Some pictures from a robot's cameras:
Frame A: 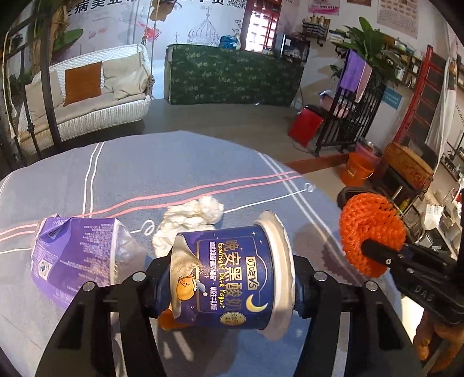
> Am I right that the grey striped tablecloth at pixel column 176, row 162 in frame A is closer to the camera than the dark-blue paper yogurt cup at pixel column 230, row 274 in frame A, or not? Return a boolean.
false
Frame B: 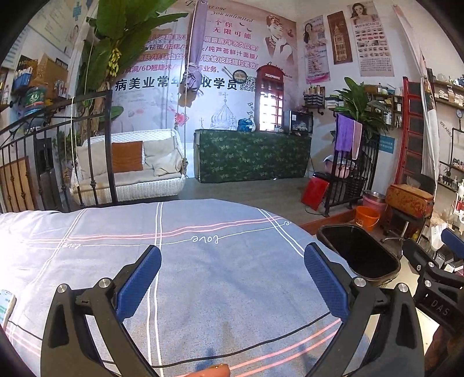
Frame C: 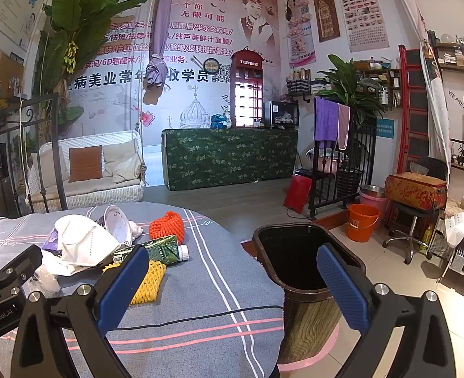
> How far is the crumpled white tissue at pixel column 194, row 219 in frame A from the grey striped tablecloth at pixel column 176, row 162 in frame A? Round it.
5 inches
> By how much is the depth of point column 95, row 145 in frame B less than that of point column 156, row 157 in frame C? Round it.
48 inches
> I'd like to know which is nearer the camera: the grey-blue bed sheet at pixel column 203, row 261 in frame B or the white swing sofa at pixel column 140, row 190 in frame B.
the grey-blue bed sheet
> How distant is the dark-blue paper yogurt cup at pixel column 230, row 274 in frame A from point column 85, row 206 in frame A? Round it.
9 inches
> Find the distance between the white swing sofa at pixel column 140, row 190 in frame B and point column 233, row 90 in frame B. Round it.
84 inches
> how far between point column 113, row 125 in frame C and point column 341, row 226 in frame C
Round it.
112 inches
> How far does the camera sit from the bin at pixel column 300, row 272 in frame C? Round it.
23 inches
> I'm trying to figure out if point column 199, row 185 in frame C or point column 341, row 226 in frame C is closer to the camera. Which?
point column 341, row 226 in frame C
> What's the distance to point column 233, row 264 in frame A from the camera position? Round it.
3 inches
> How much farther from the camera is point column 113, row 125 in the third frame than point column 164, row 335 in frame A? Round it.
84 inches
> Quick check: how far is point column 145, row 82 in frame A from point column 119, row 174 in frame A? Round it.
43 inches
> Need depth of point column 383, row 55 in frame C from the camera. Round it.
56 inches
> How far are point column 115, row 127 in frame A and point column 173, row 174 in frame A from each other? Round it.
48 inches
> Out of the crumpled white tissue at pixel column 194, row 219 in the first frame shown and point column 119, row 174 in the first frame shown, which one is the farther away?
point column 119, row 174 in the first frame shown
